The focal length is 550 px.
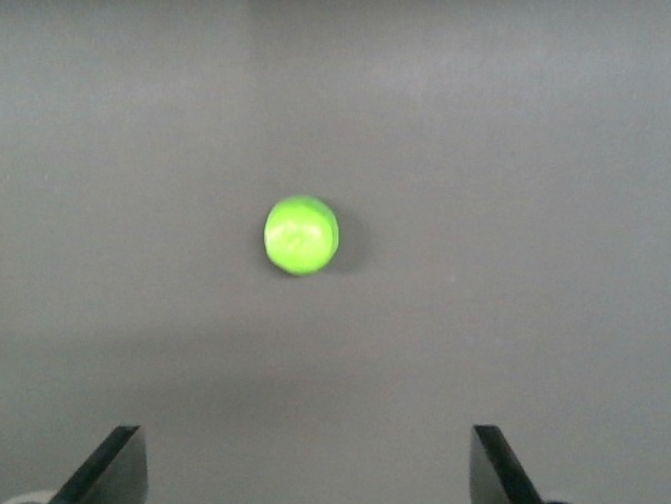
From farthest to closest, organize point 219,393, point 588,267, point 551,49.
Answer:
point 219,393 > point 588,267 > point 551,49

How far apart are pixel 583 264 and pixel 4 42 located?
0.656 m

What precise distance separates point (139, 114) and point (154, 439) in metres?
0.372

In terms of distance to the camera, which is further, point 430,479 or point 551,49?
point 430,479

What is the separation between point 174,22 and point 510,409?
0.554 metres

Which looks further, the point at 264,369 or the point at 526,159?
the point at 264,369

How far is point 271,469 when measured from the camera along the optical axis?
65.1cm

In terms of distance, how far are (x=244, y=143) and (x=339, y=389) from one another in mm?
292

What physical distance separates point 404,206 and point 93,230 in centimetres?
34.1

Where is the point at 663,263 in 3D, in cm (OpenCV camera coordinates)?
(35.1, 1.2, 58.9)

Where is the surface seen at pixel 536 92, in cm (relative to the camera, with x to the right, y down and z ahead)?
(20.5, -16.3, 56.2)

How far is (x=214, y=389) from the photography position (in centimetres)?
63.5

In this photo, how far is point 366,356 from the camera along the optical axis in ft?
2.036

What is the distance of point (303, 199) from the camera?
21.73 inches

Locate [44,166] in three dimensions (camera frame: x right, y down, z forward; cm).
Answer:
(-31.5, -9.3, 59.4)

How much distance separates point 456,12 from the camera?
55.1cm

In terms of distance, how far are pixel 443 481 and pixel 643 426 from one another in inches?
9.26

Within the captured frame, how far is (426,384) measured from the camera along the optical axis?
624 mm

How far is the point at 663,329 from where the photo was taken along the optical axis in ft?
1.977

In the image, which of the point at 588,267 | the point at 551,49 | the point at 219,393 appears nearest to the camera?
the point at 551,49

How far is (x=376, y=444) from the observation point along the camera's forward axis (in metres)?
0.640

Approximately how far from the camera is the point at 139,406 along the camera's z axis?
25.29 inches

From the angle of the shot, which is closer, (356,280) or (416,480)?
(356,280)
